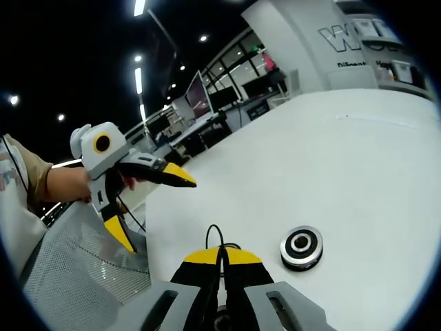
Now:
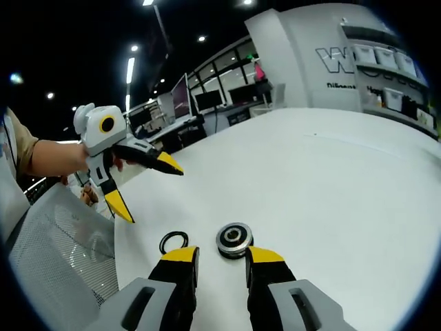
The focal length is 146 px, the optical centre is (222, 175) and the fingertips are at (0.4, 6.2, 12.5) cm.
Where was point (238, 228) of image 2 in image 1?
[306, 234]
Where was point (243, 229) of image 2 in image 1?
[312, 235]
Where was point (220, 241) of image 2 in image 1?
[286, 250]
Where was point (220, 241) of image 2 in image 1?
[285, 250]
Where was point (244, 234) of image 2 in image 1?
[314, 241]
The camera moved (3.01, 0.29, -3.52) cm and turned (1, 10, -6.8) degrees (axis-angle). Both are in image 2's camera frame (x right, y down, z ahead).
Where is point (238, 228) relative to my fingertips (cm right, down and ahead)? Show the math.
Match in image 1: (306, 234)
Lens distortion: too large to triangulate
Estimated depth: about 15.8 cm
Right of the camera: about 1.9 cm
Down from the camera: about 6.1 cm
From the fingertips = (right, down, depth) - fingertips = (1.9, 6.1, 15.8) - (0.4, 6.2, 12.5) = (1.5, -0.1, 3.3) cm
Would closing now pinch that exact spot? no
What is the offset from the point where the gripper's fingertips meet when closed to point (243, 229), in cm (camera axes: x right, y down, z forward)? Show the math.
Match in image 1: (312, 235)
Lens distortion: too large to triangulate
Estimated depth: about 15.6 cm
Right of the camera: about 2.4 cm
Down from the camera: about 6.1 cm
From the fingertips = (right, down, depth) - fingertips = (2.4, 6.1, 15.6) - (0.4, 6.2, 12.5) = (2.0, -0.1, 3.1) cm
Would closing now pinch that exact spot? no
